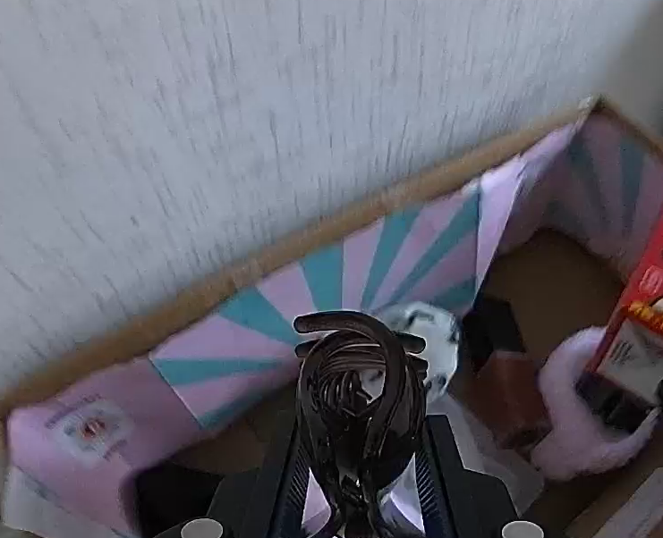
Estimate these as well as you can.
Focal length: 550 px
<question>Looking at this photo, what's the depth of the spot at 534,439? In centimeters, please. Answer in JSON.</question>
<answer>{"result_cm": 24.1}</answer>
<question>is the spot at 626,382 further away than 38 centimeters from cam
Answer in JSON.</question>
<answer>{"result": false}</answer>
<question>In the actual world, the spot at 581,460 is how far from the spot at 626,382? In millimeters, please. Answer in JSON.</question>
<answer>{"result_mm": 73}</answer>
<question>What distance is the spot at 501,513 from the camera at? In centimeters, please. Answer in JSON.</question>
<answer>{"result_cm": 8.2}</answer>
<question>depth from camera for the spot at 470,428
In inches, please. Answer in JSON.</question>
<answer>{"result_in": 10.2}</answer>
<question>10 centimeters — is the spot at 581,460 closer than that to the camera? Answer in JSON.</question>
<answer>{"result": false}</answer>
